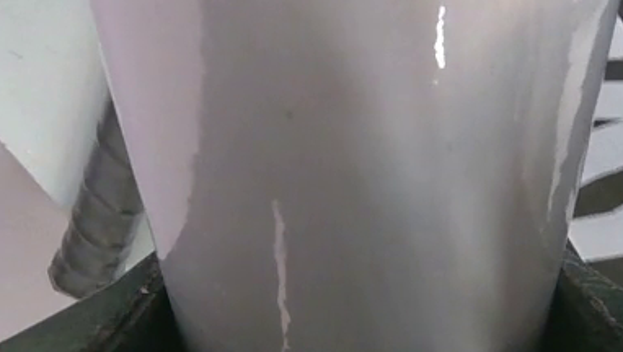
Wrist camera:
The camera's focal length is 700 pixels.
- What depth does the camera see point (x=346, y=165) at?
- 72 mm.
- Which is the more distant of the spot at (x=364, y=39) and point (x=234, y=302)?
- Point (x=234, y=302).
- So how far away from us is point (x=56, y=206) in this picture?
- 333 mm.
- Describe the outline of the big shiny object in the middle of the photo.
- It has a tapered outline that is wider at the top and narrower towards the bottom.
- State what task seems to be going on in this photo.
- The gripper seems to be holding or handling a smooth, shiny object right in front of the camera, though the exact task isn't clear.
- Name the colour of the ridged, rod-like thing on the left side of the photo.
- It is dark grey.
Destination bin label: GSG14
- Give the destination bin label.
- The destination bin label is GSG14.
